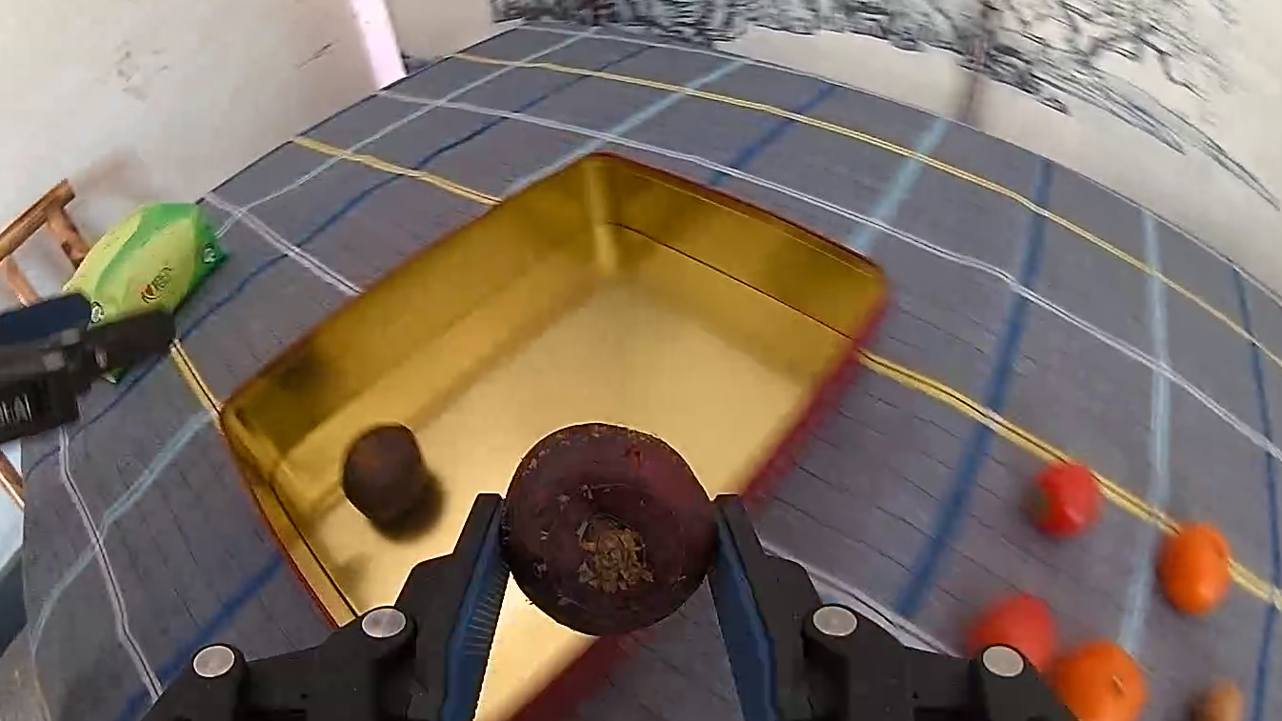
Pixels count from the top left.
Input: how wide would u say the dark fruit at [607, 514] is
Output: 4.1 centimetres
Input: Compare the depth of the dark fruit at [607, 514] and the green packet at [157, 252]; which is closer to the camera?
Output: The dark fruit
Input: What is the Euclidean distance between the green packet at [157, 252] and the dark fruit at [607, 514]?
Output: 39.1 centimetres
